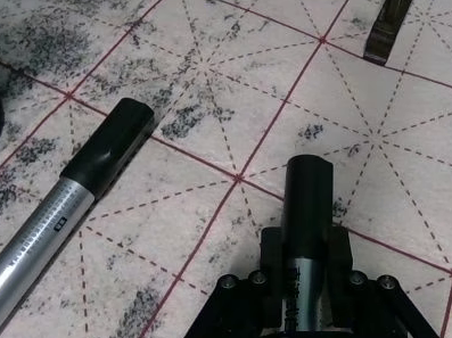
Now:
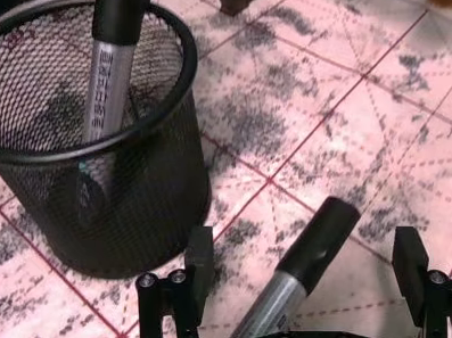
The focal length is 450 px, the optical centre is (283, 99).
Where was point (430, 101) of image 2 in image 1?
[246, 0]
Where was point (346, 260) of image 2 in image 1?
[146, 159]
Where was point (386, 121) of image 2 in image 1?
[197, 23]
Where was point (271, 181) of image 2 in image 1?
[70, 97]
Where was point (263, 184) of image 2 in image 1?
[61, 101]
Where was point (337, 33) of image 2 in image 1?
out of view
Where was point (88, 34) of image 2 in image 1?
out of view
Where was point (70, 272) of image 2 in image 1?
out of view
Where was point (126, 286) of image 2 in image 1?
out of view
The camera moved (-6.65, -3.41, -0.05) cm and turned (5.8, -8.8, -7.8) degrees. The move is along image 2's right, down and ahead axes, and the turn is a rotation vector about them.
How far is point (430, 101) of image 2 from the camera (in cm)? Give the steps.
Same point in image 1: (246, 0)
Lens distortion: small
With the camera's turn undone = (246, 0) rotated by (-5.8, 8.8, 7.8) degrees = (326, 47)
Disparity in x = 326 − 430 = -104 px
Pixels from centre = 326 − 283 = 43 px
Depth = (focal length × move right − pixels from centre × move ahead) ÷ disparity = (450 × (-6.65) − 43 × (-0.05)) ÷ (-104) = (-2992.5 − (-2.15)) ÷ (-104) = -2990.35 ÷ (-104) = 28.8 cm
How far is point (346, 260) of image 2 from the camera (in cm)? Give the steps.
Same point in image 1: (146, 159)
Lens distortion: small
With the camera's turn undone = (146, 159) rotated by (-5.8, 8.8, 7.8) degrees = (207, 189)
Disparity in x = 207 − 346 = -139 px
Pixels from centre = 207 − 283 = -76 px
Depth = (focal length × move right − pixels from centre × move ahead) ÷ disparity = (450 × (-6.65) − (-76) × (-0.05)) ÷ (-139) = (-2992.5 − 3.8) ÷ (-139) = -2996.3 ÷ (-139) = 21.6 cm
